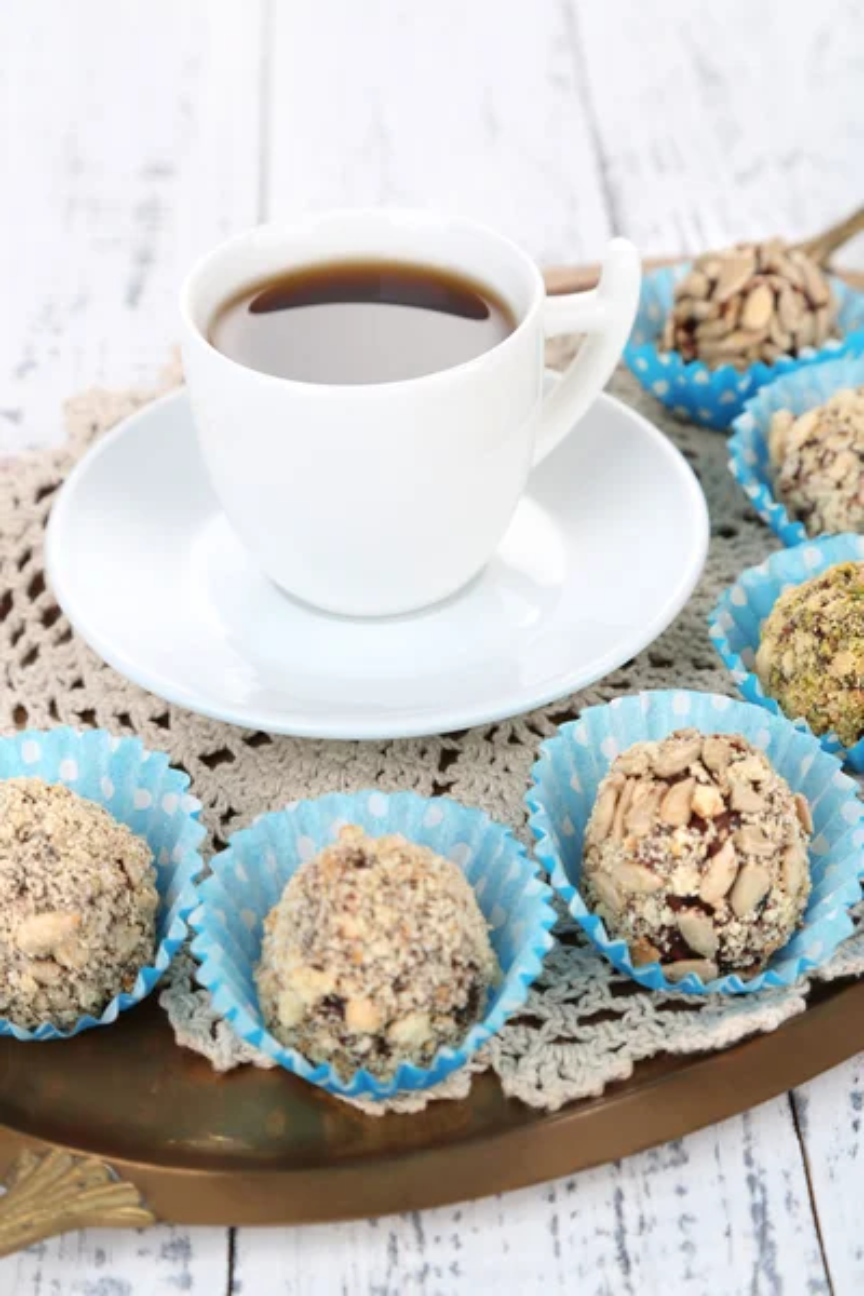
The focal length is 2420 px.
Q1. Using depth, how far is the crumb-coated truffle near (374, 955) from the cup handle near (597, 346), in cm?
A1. Roughly 15.4 centimetres

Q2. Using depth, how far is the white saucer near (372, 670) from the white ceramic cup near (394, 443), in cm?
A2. Roughly 5.0 centimetres

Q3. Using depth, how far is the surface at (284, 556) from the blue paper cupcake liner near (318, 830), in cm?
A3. Roughly 6.8 centimetres

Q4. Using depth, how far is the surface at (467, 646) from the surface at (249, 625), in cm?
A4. Roughly 4.5 centimetres

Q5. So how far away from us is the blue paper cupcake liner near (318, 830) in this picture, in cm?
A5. Roughly 44.0 centimetres

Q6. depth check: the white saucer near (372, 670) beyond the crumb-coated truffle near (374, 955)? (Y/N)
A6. Y

